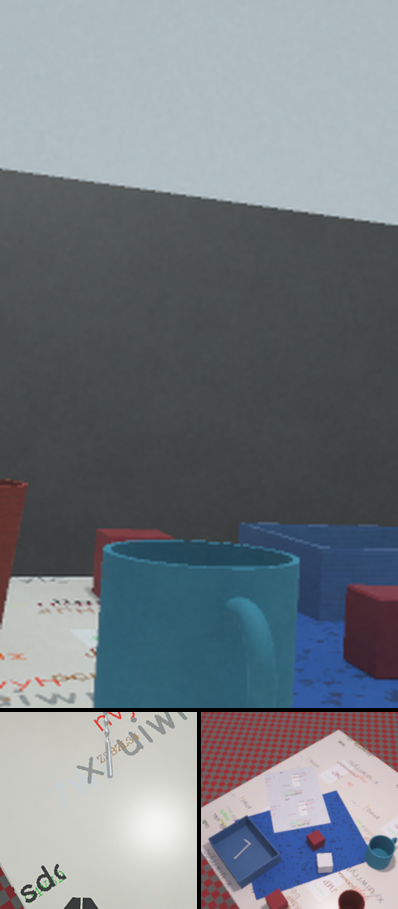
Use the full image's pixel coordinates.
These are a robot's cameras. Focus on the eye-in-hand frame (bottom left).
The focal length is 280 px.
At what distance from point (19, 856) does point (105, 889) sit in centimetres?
6.9

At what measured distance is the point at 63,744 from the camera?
0.228m

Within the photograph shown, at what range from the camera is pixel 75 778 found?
22.0cm

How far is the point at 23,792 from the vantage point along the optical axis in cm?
21.9

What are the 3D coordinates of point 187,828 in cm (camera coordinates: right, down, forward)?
(6.5, 1.4, 20.7)

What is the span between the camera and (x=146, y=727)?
0.749ft

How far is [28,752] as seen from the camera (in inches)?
8.97

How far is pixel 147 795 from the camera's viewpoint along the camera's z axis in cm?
21.4

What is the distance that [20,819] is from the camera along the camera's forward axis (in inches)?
8.43

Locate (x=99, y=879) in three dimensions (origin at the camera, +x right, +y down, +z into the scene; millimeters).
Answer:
(1, 50, 201)

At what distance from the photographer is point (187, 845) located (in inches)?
8.03

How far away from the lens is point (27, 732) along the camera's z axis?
23.2cm

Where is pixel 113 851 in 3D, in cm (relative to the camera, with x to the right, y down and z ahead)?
(1.1, 3.0, 20.5)
